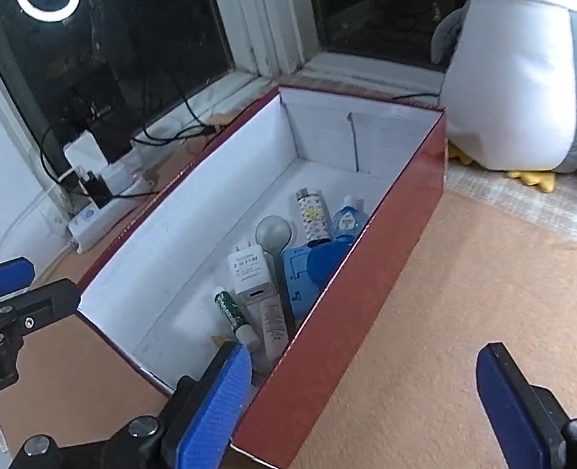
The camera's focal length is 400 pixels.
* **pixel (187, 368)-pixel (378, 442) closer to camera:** pixel (378, 442)
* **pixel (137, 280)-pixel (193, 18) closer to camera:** pixel (137, 280)
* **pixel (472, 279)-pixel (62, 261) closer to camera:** pixel (472, 279)
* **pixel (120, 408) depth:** 32.1 cm
